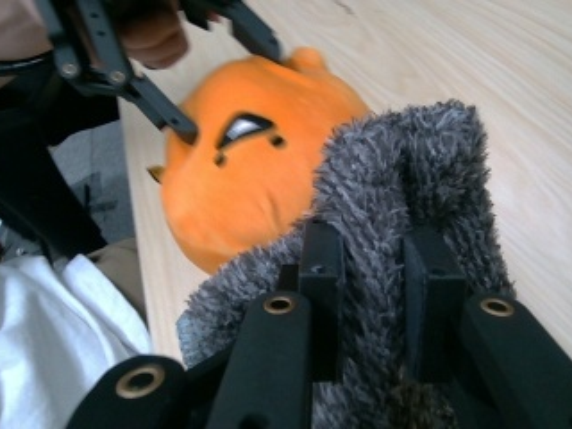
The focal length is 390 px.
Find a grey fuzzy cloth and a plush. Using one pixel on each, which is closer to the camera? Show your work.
Grey fuzzy cloth: pixel (401, 174), depth ≈ 9.2 cm
Plush: pixel (267, 108), depth ≈ 18.1 cm
Comparison: 9.2 < 18.1
Closer: grey fuzzy cloth
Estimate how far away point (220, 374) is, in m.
0.066
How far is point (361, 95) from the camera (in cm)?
32.7
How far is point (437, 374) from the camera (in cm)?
7.5
